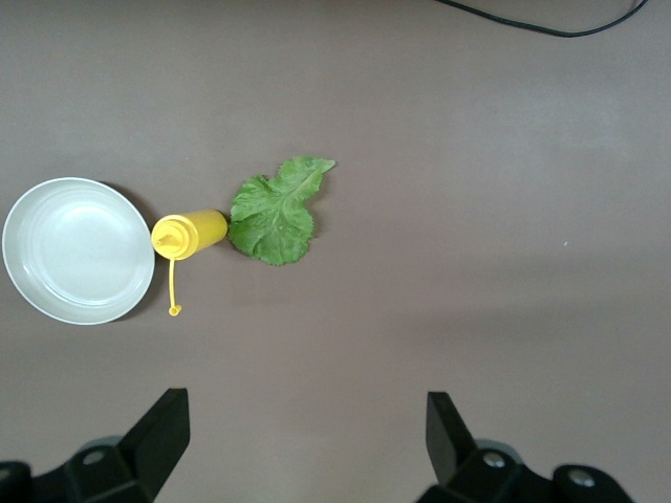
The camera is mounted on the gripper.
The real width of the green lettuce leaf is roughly 10.1 cm.
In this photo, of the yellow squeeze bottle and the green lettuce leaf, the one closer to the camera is the yellow squeeze bottle.
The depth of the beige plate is 55.0 cm.
